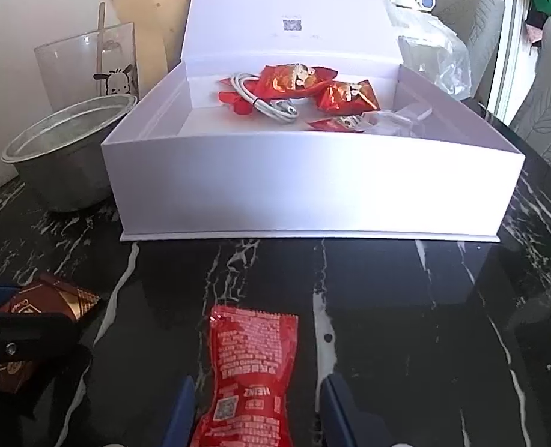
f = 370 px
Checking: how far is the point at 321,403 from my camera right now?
112 mm.
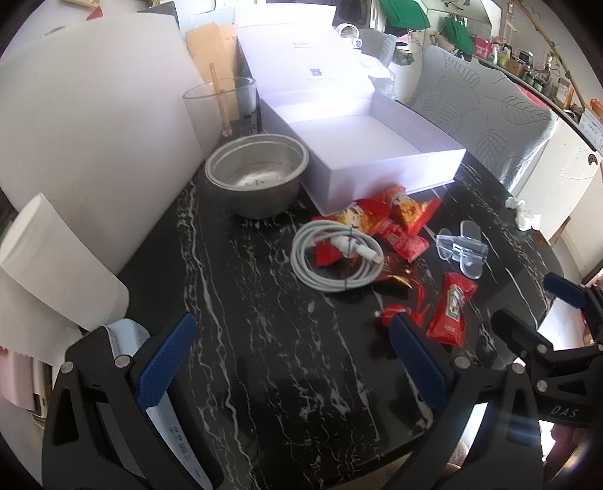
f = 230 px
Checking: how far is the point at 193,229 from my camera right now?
226 mm.
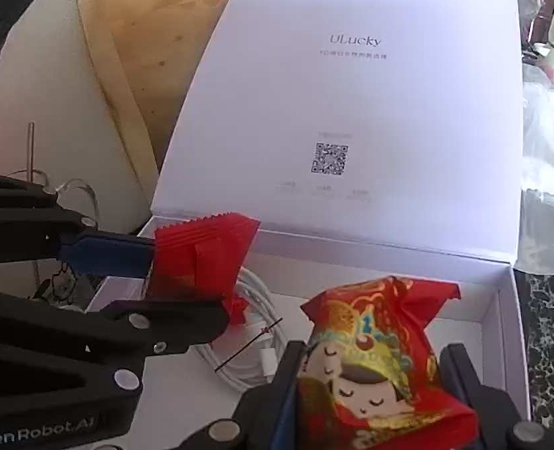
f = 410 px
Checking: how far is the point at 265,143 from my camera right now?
247 mm.
